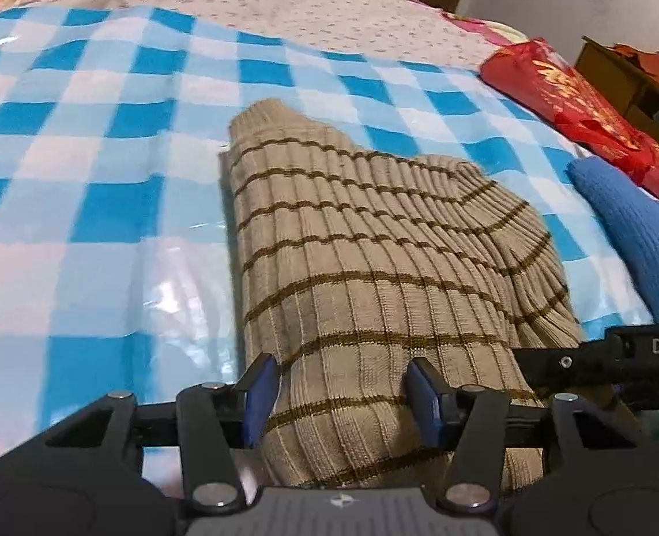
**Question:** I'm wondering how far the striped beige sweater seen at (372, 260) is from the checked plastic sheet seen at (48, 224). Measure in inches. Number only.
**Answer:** 6.9

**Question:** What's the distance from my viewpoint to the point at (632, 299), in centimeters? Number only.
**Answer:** 29.3

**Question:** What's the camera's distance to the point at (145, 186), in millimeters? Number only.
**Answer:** 238

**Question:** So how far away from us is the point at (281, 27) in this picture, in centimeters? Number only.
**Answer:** 58.2

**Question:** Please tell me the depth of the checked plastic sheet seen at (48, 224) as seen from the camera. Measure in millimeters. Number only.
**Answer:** 198

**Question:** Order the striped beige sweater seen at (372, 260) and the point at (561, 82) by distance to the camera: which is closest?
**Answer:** striped beige sweater seen at (372, 260)

